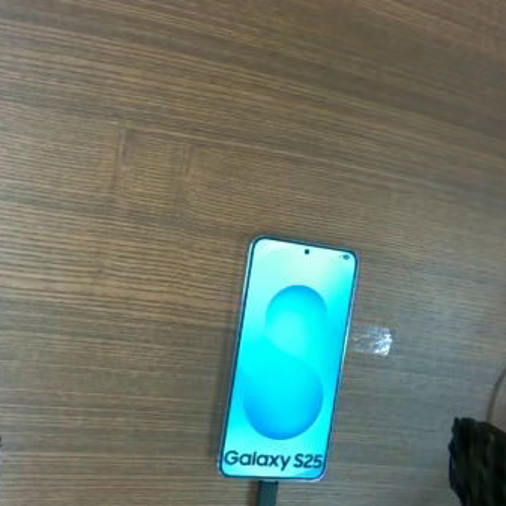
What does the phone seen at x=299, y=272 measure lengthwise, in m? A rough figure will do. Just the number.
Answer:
0.14
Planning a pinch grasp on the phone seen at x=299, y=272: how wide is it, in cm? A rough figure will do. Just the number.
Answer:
7
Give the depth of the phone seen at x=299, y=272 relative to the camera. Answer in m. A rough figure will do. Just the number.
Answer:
0.29
